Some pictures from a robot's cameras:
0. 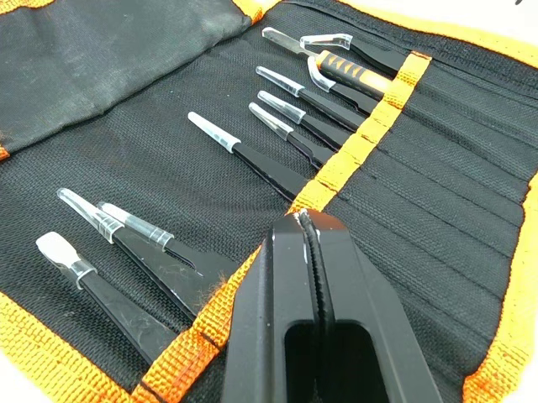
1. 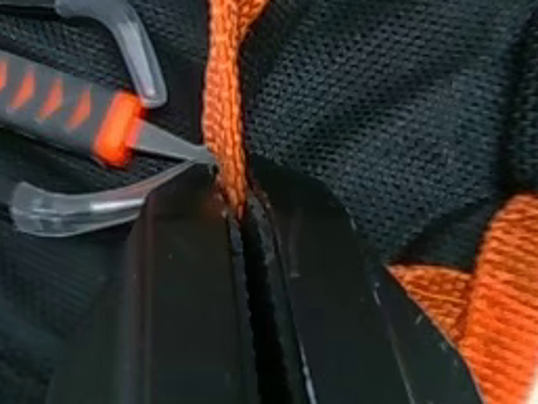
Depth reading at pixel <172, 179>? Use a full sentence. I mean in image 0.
The distance between the lens and pixel <172, 179> is 4.6 in.

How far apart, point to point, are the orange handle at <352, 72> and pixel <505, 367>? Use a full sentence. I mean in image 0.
The real-world distance between the orange handle at <352, 72> and pixel <505, 367> is approximately 5.2 in.

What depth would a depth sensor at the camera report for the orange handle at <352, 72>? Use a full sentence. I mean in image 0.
By my estimate, the orange handle at <352, 72> is 6.3 in from the camera.

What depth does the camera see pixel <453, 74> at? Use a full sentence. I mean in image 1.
Looking through the camera, pixel <453, 74> is about 4.1 in away.

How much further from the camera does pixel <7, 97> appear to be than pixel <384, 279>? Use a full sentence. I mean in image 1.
The offset in depth of pixel <7, 97> relative to pixel <384, 279> is 1.2 in.

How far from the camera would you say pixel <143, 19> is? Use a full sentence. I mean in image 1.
The camera is separated from pixel <143, 19> by 4.4 in.

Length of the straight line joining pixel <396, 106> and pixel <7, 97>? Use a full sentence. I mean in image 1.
The segment joining pixel <396, 106> and pixel <7, 97> has a length of 2.0 in.

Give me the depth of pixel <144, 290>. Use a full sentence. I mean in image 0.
The distance between the lens and pixel <144, 290> is 3.7 in.

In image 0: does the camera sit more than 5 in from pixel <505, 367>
No

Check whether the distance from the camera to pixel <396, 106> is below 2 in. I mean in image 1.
No

